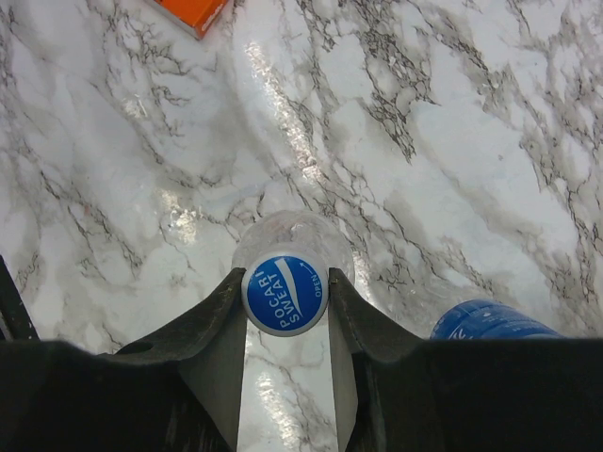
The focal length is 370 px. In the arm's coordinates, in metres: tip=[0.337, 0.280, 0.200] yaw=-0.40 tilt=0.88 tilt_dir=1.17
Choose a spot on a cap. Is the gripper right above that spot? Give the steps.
Cap: at (285, 289)
Where the gripper would land: (288, 276)
Error right in the image ≈ 0.000 m
Error up in the image ≈ 0.000 m
Image right, in the arm's axes = (cos(yaw), sin(yaw)) = (cos(-0.40), sin(-0.40)) = (0.921, -0.389)
Image up, in the arm's axes = (-sin(yaw), cos(yaw)) = (0.389, 0.921)
Move = error right × image right + error up × image up = 0.000 × (0.921, -0.389) + 0.000 × (0.389, 0.921) = (0.000, 0.000) m
Target = tip + move = (0.337, 0.280) + (0.000, 0.000) = (0.337, 0.280) m
Distance to move = √(0.000² + 0.000²) = 0.000 m
Lined up (within 0.02 m)? 0.000 < 0.02, so yes
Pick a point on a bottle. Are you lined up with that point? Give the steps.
Bottle: at (287, 251)
Where the gripper would land: (288, 276)
Error right in the image ≈ 0.000 m
Error up in the image ≈ 0.012 m
Image right, in the arm's axes = (cos(yaw), sin(yaw)) = (cos(-0.40), sin(-0.40)) = (0.921, -0.389)
Image up, in the arm's axes = (-sin(yaw), cos(yaw)) = (0.389, 0.921)
Move = error right × image right + error up × image up = 0.000 × (0.921, -0.389) + 0.012 × (0.389, 0.921) = (0.005, 0.011) m
Target = tip + move = (0.337, 0.280) + (0.005, 0.011) = (0.342, 0.291) m
Distance to move = √(0.005² + 0.011²) = 0.012 m
Lined up (within 0.02 m)? 0.012 < 0.02, so yes
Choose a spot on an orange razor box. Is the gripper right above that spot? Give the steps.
Orange razor box: at (193, 14)
Where the gripper would land: (288, 276)
Error right in the image ≈ -0.084 m
Error up in the image ≈ 0.202 m
Image right, in the arm's axes = (cos(yaw), sin(yaw)) = (cos(-0.40), sin(-0.40)) = (0.921, -0.389)
Image up, in the arm's axes = (-sin(yaw), cos(yaw)) = (0.389, 0.921)
Move = error right × image right + error up × image up = -0.084 × (0.921, -0.389) + 0.202 × (0.389, 0.921) = (0.001, 0.219) m
Target = tip + move = (0.337, 0.280) + (0.001, 0.219) = (0.338, 0.499) m
Distance to move = √(0.001² + 0.219²) = 0.219 m
Lined up (within 0.02 m)? 0.219 ≥ 0.02, so no
